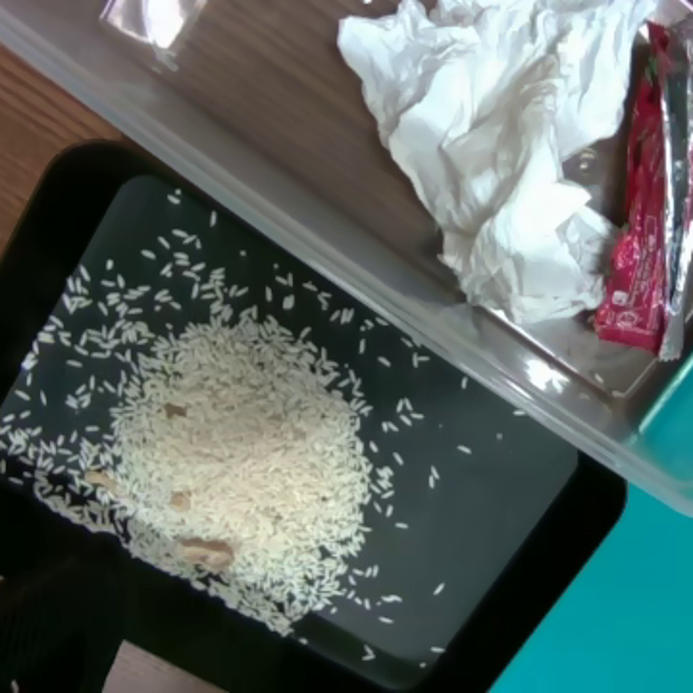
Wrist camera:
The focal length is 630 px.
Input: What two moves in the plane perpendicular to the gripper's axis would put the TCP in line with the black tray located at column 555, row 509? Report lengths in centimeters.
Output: right by 6.1cm / down by 13.5cm
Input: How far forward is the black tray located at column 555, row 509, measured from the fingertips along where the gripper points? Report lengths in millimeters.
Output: 172mm
